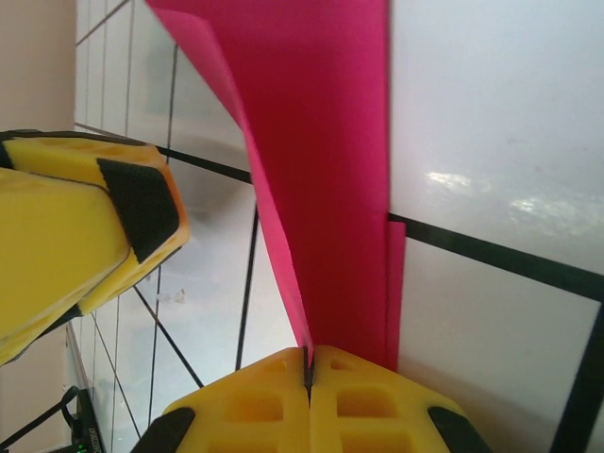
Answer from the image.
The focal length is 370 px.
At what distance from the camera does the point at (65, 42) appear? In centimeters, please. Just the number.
51.0

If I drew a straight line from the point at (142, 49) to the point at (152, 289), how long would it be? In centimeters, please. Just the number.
15.6

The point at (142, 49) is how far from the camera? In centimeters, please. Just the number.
24.2

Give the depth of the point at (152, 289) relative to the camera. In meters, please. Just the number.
0.231

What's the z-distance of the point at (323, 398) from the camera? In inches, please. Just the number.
2.6

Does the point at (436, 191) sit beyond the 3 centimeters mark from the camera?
yes

